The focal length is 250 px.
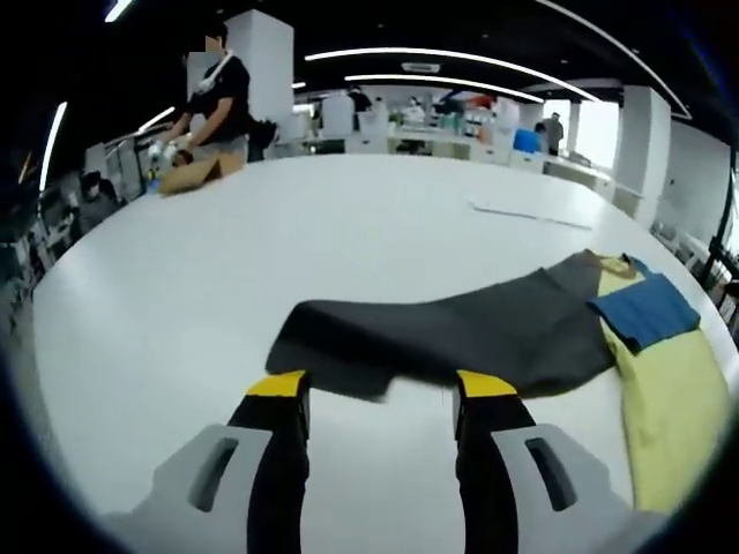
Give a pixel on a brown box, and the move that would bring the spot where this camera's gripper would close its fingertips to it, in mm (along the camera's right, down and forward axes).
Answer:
[191, 173], offset (-700, -418, 530)

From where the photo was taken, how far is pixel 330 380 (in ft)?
0.49

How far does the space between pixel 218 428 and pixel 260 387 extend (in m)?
0.03

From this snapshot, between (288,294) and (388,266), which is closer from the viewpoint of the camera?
(288,294)

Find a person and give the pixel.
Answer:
(214,98)

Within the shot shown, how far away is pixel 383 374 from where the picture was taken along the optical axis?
0.514 feet

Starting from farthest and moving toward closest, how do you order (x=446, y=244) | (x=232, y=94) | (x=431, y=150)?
(x=431, y=150) > (x=232, y=94) > (x=446, y=244)

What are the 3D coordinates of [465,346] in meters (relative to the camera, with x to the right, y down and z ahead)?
(0.066, 0.057, 0.174)

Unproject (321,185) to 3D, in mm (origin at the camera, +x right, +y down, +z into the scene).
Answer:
(-149, -222, 584)

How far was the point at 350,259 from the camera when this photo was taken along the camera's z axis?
0.28 m

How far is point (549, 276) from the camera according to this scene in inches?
9.78

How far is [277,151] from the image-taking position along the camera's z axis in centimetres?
227.5

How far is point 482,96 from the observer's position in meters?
4.38

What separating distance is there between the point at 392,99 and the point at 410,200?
587.3 cm

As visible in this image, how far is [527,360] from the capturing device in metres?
0.16

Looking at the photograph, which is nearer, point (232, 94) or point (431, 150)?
point (232, 94)

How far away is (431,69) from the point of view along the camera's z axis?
4.11 metres

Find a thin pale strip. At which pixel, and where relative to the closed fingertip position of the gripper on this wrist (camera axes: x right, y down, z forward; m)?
(531,214), offset (0.322, -0.173, 0.311)

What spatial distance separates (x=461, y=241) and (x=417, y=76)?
6.14 meters

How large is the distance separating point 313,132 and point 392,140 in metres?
0.83

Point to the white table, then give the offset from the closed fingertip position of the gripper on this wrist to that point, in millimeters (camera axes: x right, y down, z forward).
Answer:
[173,289], offset (-260, -29, 106)

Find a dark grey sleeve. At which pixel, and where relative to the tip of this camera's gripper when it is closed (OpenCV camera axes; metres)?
(462,335), offset (0.068, -0.001, 0.059)
